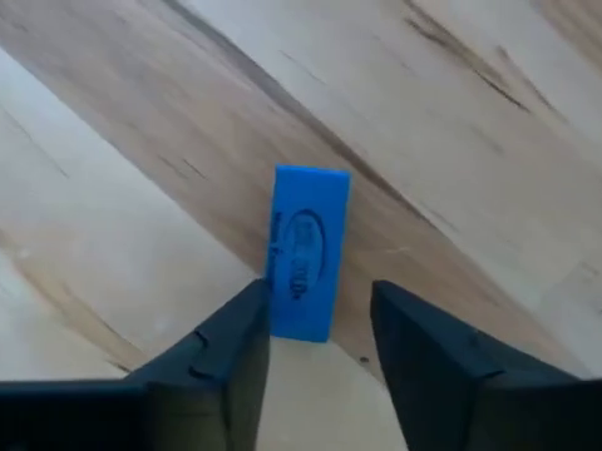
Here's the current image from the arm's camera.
Depth to pixel (x=315, y=137), please.
10.8 cm

Which one is more distant from the lens: pixel (x=553, y=323) or pixel (x=409, y=330)?
pixel (x=553, y=323)

How far back from the lens is pixel (x=52, y=297)?
12.3 cm

hey which is further back, pixel (x=226, y=28) or pixel (x=250, y=307)
pixel (x=226, y=28)

Find the distance between pixel (x=26, y=150) and the camera.
11.5 cm

Tell me the distance between pixel (x=26, y=150) and pixel (x=52, y=297).
4.5 cm

